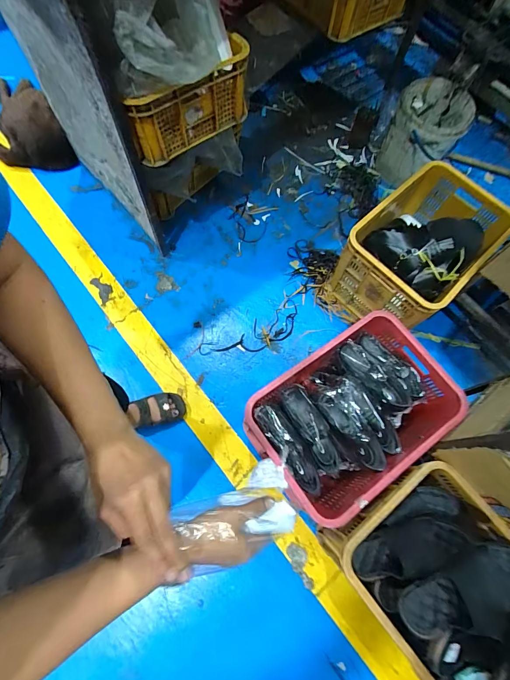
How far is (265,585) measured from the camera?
99.6cm

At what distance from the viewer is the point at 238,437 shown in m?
1.12

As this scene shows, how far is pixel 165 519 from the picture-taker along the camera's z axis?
29.7cm

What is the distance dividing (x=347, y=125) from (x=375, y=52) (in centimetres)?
76.4

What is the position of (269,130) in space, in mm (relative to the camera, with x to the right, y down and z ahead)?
(72, -1064, 1693)

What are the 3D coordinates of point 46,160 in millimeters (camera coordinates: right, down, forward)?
(-869, -749, 1389)

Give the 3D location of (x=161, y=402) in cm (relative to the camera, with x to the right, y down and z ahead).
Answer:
(-31.3, 20.8, 111.2)

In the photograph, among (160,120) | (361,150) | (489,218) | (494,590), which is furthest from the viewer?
(361,150)

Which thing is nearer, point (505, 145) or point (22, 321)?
point (22, 321)

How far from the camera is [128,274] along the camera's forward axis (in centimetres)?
130.6

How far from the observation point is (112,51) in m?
0.67

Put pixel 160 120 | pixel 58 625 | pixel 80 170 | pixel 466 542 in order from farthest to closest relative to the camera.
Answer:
pixel 80 170
pixel 160 120
pixel 466 542
pixel 58 625

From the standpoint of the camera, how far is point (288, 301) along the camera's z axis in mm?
1312

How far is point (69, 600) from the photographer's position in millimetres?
276

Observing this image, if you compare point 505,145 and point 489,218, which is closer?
point 489,218

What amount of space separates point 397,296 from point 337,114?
3.924ft

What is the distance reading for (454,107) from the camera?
1439 millimetres

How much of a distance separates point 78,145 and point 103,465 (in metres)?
1.39

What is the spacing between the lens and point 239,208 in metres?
1.45

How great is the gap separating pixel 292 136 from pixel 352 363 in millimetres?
1338

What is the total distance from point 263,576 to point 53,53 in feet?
4.87

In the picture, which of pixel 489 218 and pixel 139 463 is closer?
pixel 139 463

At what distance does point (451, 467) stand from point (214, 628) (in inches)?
31.80
